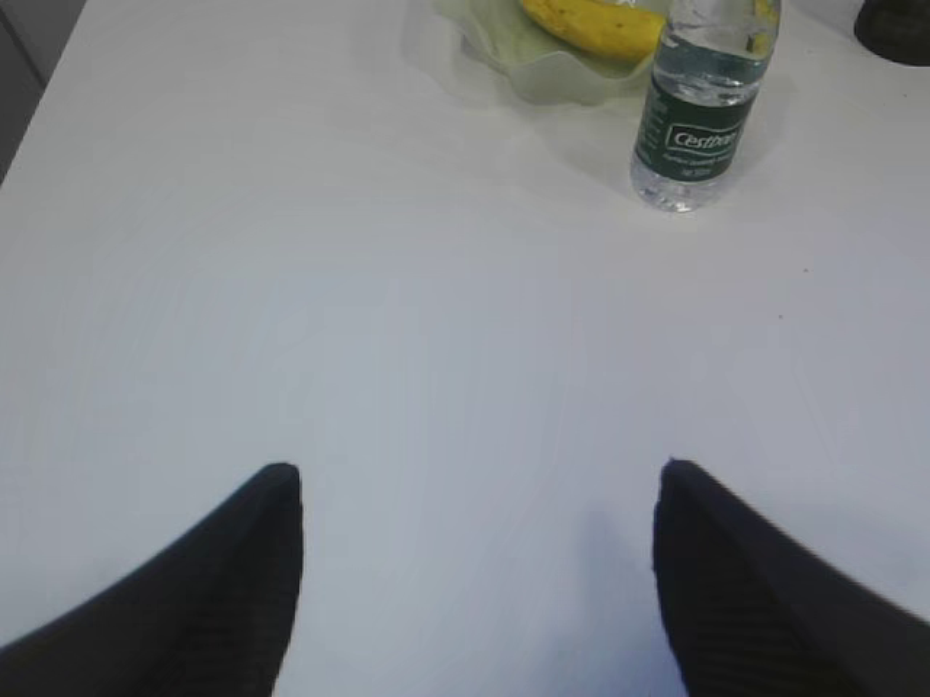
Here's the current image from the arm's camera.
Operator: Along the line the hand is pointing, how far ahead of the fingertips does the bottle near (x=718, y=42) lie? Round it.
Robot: 30 centimetres
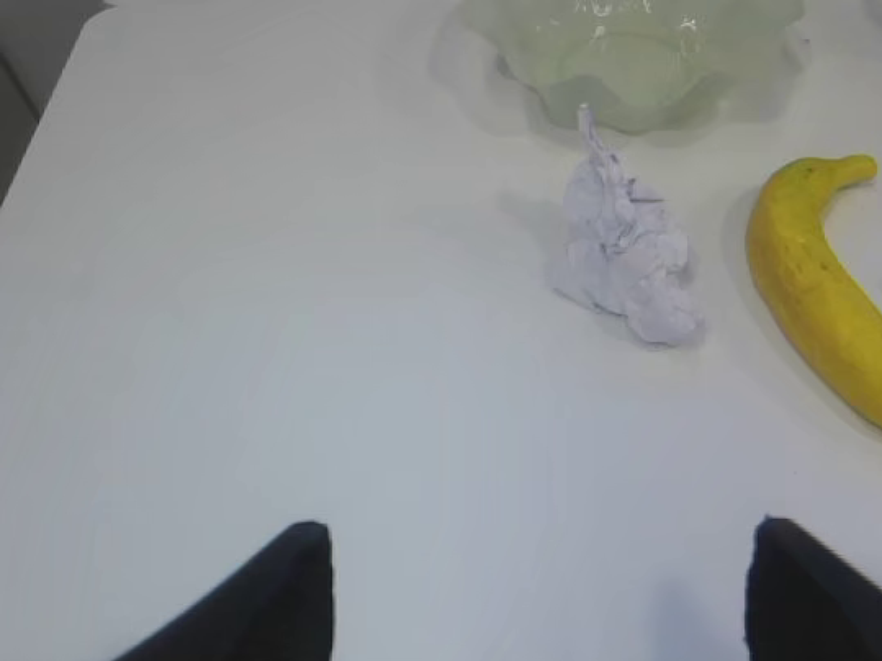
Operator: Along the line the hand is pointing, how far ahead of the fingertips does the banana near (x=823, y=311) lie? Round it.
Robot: 27 centimetres
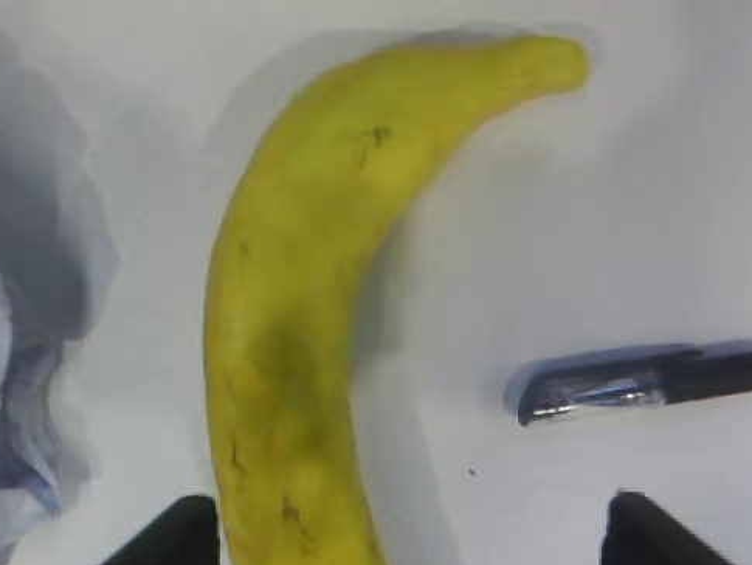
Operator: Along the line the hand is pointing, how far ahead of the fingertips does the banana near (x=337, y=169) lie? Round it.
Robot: 6 centimetres
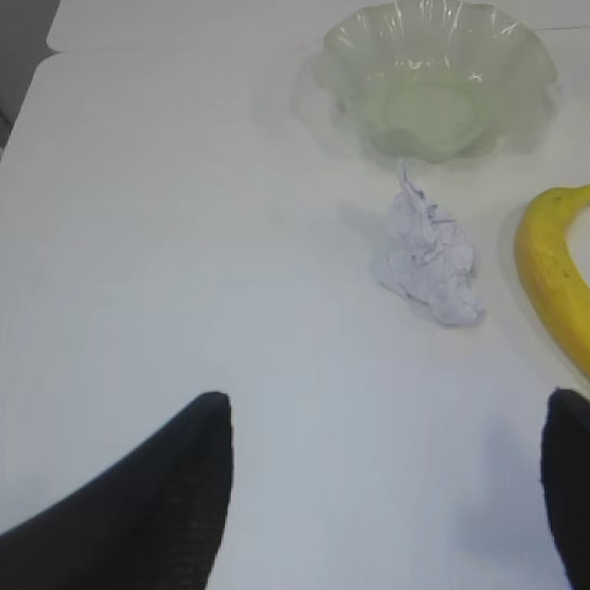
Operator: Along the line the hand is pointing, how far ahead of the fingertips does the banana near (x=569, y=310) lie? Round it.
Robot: 28 centimetres
